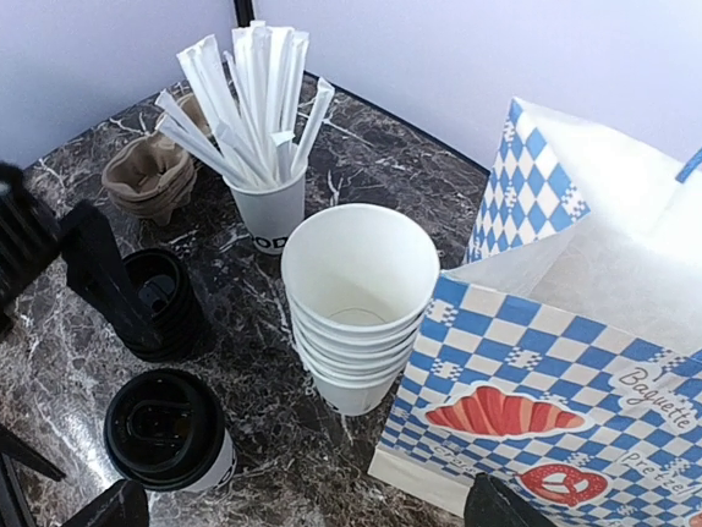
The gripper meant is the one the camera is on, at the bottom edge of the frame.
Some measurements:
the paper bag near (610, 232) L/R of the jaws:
right
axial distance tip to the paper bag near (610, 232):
5 inches
